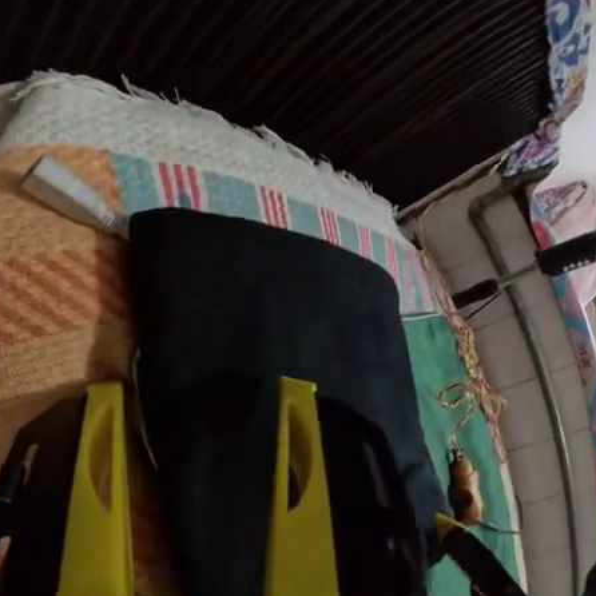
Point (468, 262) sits 4.4 feet from the camera.
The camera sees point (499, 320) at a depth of 4.2 feet.
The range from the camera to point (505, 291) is 4.2 feet.
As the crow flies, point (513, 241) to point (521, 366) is 1.4 feet.
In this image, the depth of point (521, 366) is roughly 4.1 feet.
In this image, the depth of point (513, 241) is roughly 4.1 feet.
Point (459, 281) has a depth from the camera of 4.5 feet.
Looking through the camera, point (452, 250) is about 4.5 feet away.
